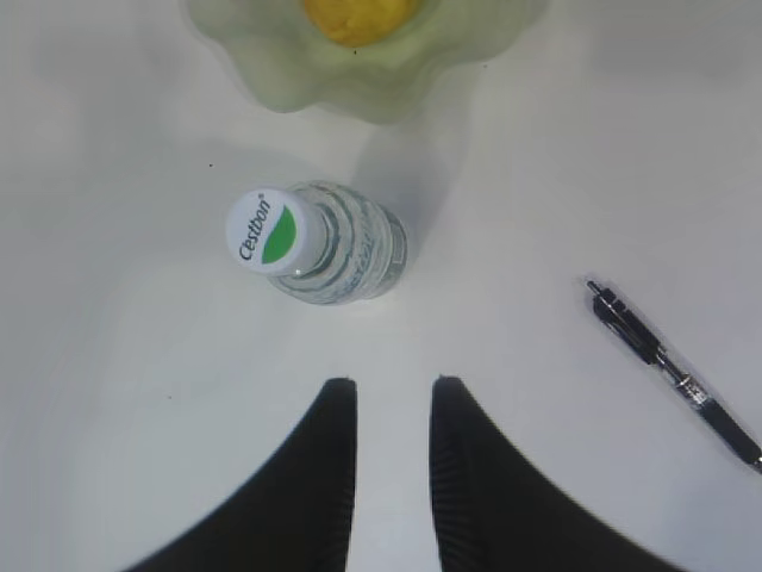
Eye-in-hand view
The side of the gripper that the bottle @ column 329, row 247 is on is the left.
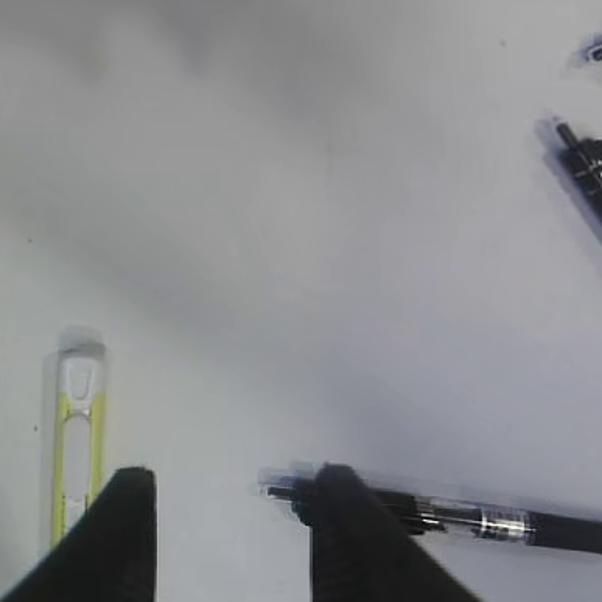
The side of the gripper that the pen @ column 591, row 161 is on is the right.
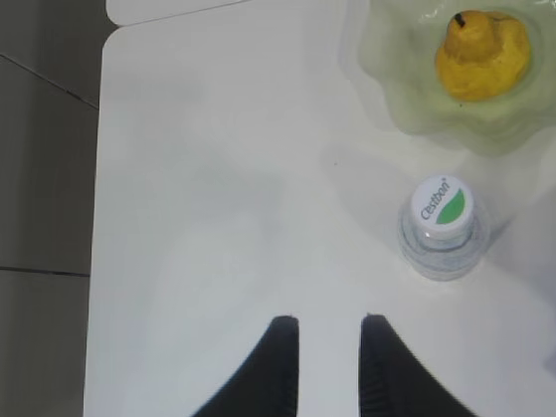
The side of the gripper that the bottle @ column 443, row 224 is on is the right.
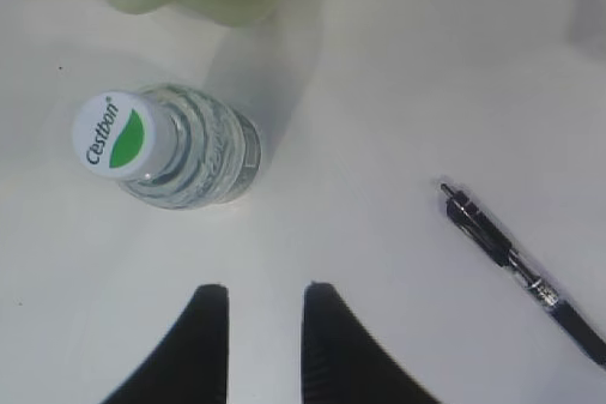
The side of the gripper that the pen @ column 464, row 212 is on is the right.
